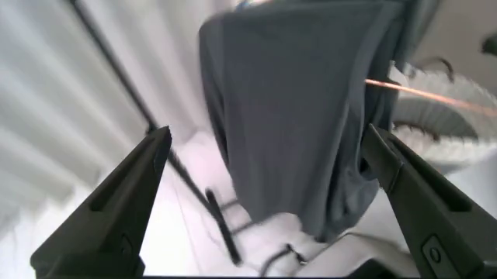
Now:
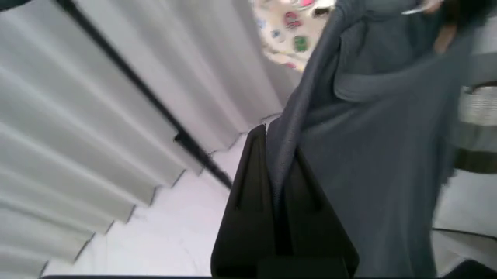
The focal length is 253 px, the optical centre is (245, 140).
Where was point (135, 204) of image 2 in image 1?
[73, 184]
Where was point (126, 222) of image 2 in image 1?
[60, 200]
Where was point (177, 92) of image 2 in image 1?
[140, 77]
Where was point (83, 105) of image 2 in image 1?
[32, 72]
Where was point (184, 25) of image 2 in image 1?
[160, 13]
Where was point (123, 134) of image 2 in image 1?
[73, 110]
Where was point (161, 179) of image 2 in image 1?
[108, 161]
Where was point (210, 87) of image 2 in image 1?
[175, 78]
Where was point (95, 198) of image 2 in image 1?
[28, 172]
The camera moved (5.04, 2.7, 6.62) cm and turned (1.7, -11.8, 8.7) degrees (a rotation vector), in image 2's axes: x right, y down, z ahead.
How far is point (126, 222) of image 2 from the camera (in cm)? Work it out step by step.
In image 1: (60, 200)
Lens distortion: small
Corrected for the turn = (60, 200) rotated by (-1.7, 11.8, -8.7) degrees = (139, 222)
Shift in x = 139 - 126 = 13 px
Pixels from centre = 139 - 245 = -106 px
Depth = (focal length * move right - pixels from centre * move ahead) / shift = (253 * 5.04 - (-106) * 6.62) / 13 = (1275.12 - (-701.72)) / 13 = 1976.84 / 13 = 152.1 cm
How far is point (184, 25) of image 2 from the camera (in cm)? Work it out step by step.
In image 1: (160, 13)
Lens distortion: small
Corrected for the turn = (160, 13) rotated by (-1.7, 11.8, -8.7) degrees = (199, 38)
Shift in x = 199 - 184 = 15 px
Pixels from centre = 199 - 245 = -46 px
Depth = (focal length * move right - pixels from centre * move ahead) / shift = (253 * 5.04 - (-46) * 6.62) / 15 = (1275.12 - (-304.52)) / 15 = 1579.64 / 15 = 105.3 cm
